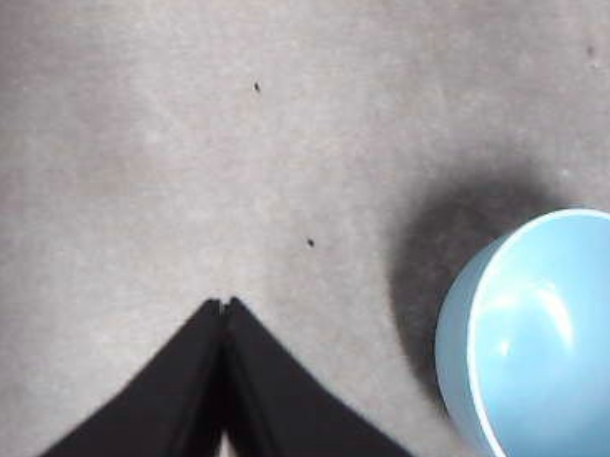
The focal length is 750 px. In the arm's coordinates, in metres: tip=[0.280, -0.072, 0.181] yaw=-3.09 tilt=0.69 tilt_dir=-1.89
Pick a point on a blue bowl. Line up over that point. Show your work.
Blue bowl: at (577, 348)
Spot straight below the gripper: (96, 357)
Offset right in the picture ≈ 0.220 m
Offset up in the picture ≈ 0.005 m
Picture right, in the arm's axes = (cos(yaw), sin(yaw)) = (cos(-3.09), sin(-3.09)) = (-0.999, -0.052)
Picture up, in the arm's axes = (-sin(yaw), cos(yaw)) = (0.052, -0.999)
Move = offset right * picture right + offset up * picture up = 0.220 * (-0.999, -0.052) + 0.005 * (0.052, -0.999) = (-0.220, -0.016) m
Goal = tip + move = (0.280, -0.072) + (-0.220, -0.016) = (0.060, -0.088) m
Length of the move = sqrt((-0.220)^2 + (-0.016)^2) = 0.221 m
Lined up before moving (within 0.02 m)? 0.221 >= 0.02, so no
